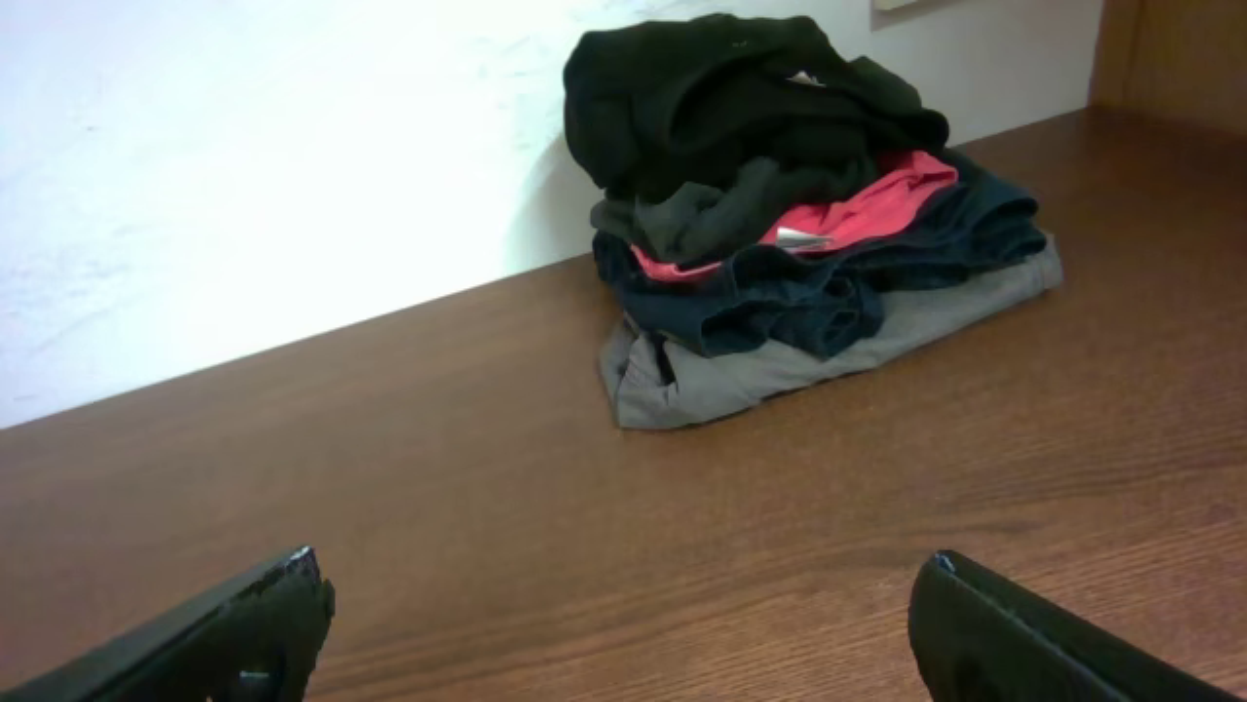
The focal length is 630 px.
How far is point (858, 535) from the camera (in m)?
0.286
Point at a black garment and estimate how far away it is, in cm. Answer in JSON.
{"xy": [721, 98], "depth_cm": 37.8}
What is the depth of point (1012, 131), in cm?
62.0
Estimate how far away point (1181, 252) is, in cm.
39.7
